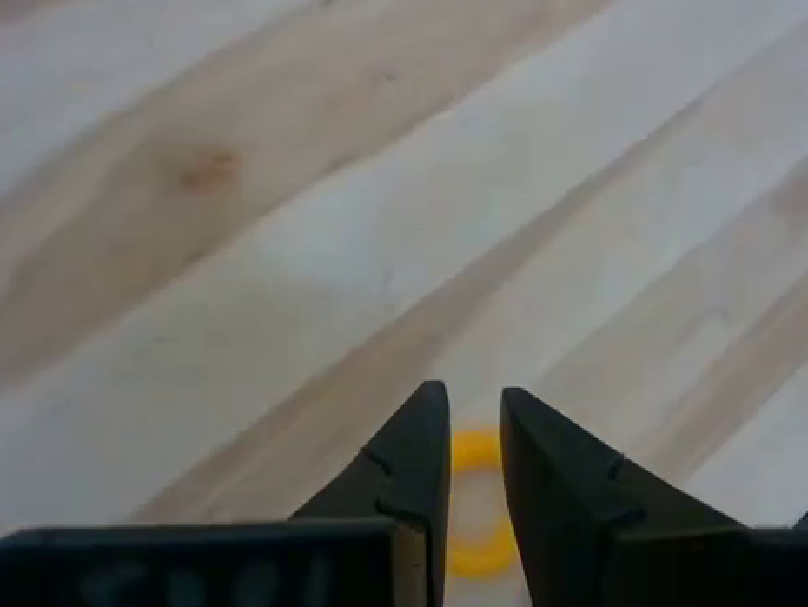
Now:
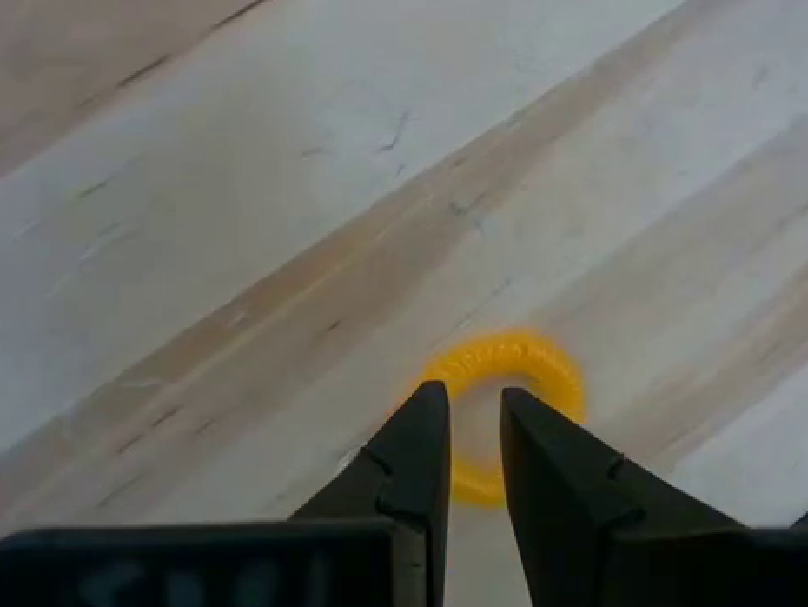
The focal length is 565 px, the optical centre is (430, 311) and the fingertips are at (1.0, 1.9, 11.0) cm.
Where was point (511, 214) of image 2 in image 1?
[477, 337]
